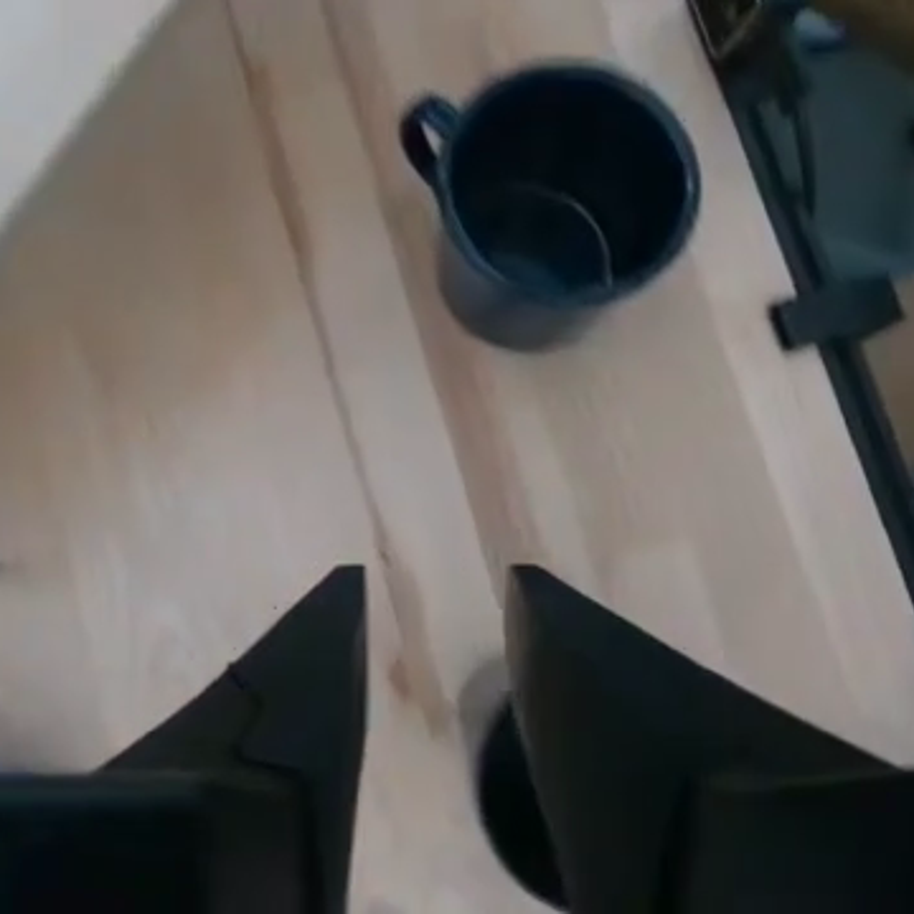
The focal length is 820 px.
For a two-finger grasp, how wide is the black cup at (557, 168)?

0.102 m.

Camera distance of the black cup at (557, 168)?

0.385 m.

